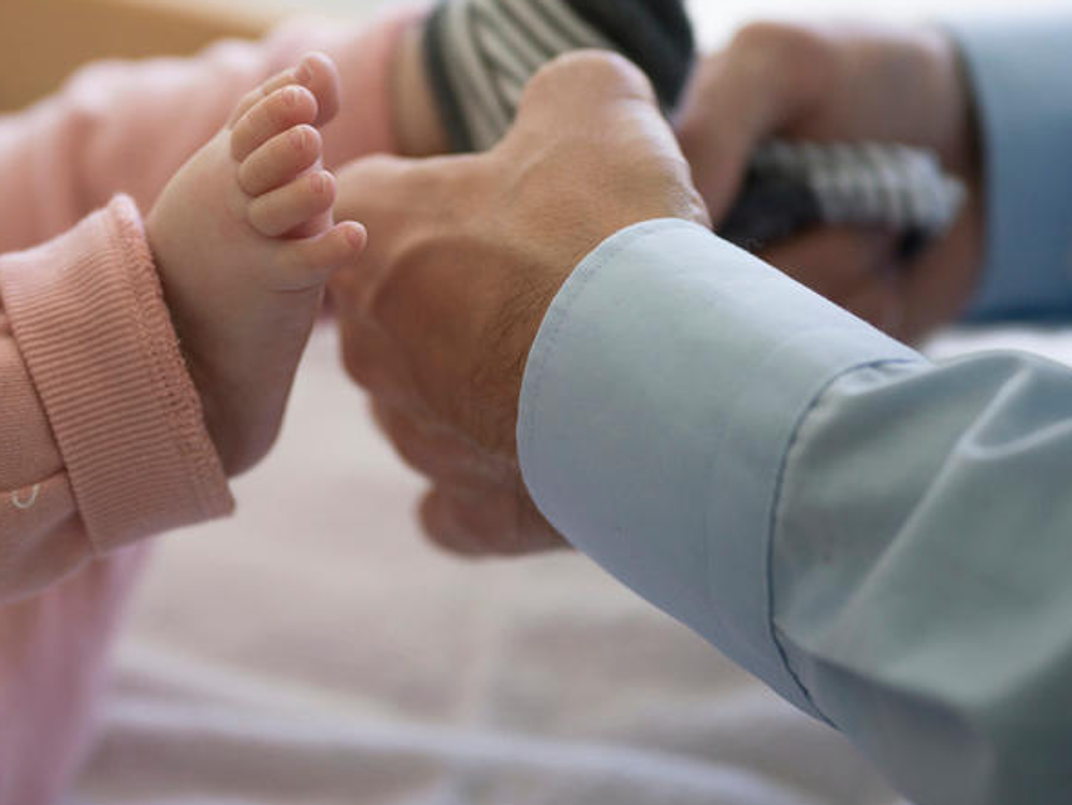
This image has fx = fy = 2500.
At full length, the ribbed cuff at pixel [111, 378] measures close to 8.1 cm.
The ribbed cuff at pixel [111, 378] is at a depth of 64.3 cm.
